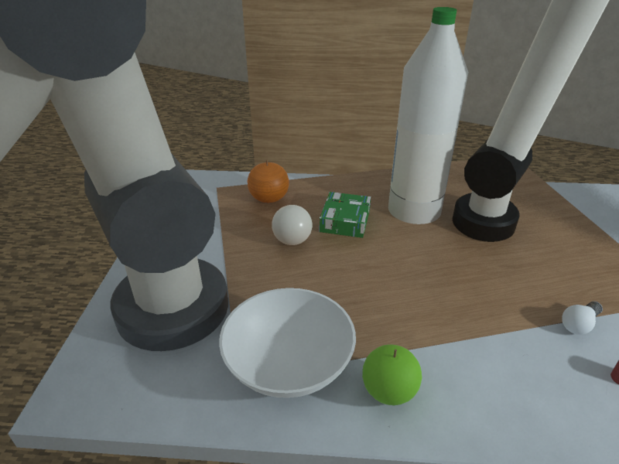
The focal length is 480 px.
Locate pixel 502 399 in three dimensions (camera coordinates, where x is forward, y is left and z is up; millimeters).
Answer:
(516, -207, -179)

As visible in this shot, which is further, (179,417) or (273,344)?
(273,344)

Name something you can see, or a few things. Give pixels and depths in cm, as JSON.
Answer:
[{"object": "ball", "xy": [292, 224], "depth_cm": 69.2}, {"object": "box", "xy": [345, 214], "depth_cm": 74.8}, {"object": "bulb", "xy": [581, 317], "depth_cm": 56.8}, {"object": "bottle", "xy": [428, 122], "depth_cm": 67.4}]

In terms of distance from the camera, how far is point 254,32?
1.952 m

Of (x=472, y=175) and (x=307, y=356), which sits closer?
(x=307, y=356)

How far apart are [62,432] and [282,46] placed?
178.0cm

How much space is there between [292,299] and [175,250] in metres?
0.158

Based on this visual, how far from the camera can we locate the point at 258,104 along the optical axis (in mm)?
2133

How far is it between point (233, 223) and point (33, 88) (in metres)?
0.415

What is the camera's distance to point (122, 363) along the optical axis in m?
0.556

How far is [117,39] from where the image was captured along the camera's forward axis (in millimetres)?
375

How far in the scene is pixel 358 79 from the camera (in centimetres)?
203.4

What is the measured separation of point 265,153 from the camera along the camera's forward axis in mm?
2273

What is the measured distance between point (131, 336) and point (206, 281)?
0.109 metres

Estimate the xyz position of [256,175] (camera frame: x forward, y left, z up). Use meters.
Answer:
(0.789, 0.087, 0.093)

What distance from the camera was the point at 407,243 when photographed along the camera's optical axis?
2.406 feet

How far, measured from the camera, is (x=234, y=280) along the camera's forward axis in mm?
668

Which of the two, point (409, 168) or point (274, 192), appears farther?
point (274, 192)
